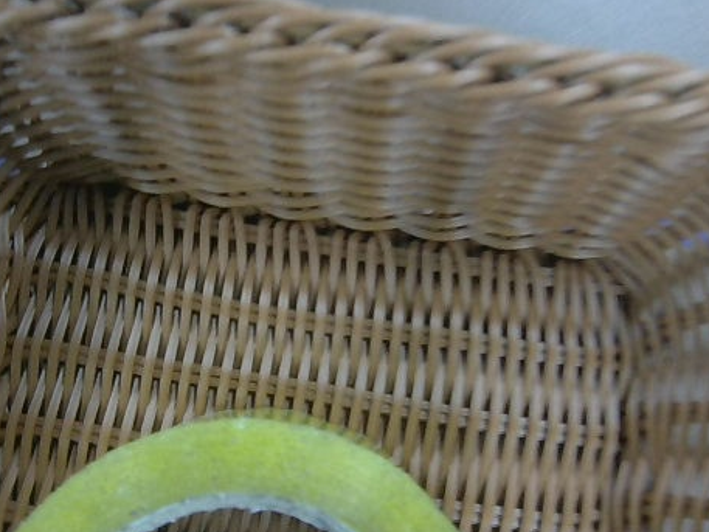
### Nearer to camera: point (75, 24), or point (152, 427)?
point (75, 24)

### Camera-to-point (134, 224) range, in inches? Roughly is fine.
About 8in from the camera.

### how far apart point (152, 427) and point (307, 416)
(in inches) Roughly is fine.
About 2in.

